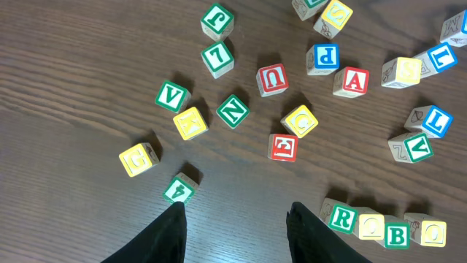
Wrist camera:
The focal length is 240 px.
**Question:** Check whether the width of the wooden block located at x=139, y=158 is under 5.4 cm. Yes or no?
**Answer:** Yes

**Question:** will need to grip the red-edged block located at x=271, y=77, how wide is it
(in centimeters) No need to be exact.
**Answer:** 3

